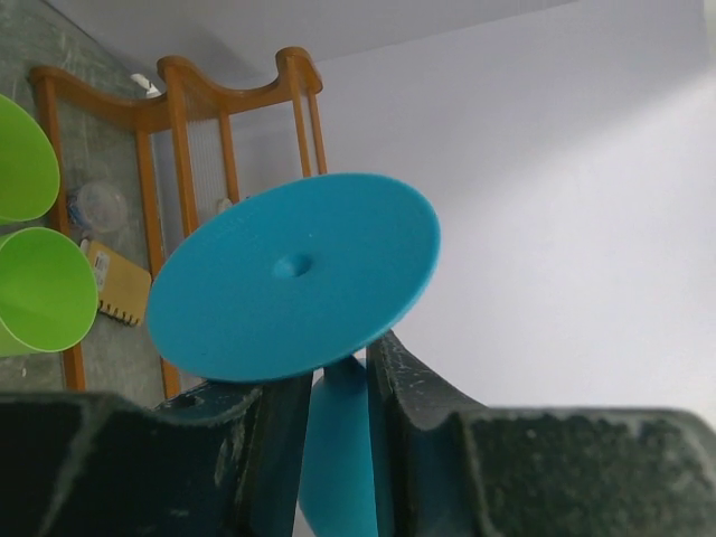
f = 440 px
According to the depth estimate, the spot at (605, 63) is 66.4 centimeters from the camera.
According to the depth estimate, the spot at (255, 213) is 12.1 centimeters from the camera.
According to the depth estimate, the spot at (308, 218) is 11.9 centimeters from the camera.
